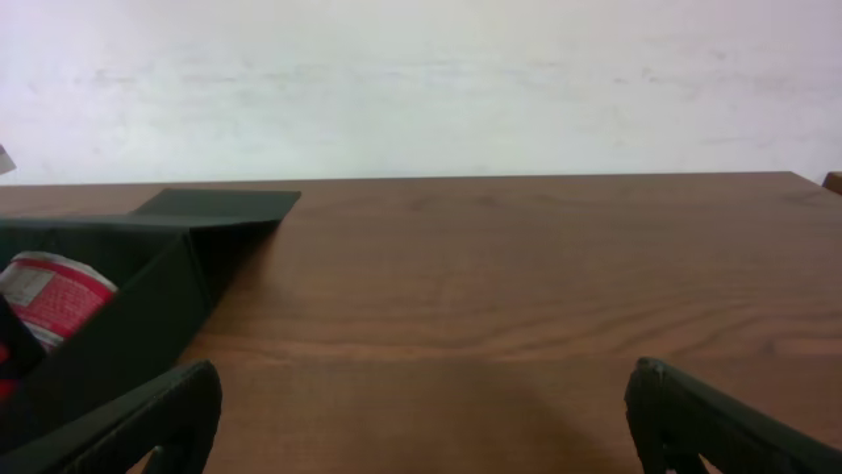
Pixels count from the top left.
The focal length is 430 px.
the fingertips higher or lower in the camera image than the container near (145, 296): lower
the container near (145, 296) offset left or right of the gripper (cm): left: 18.7
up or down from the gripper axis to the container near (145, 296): down
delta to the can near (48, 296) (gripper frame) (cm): left: 22.8, down: 7.2, forward: 14.7
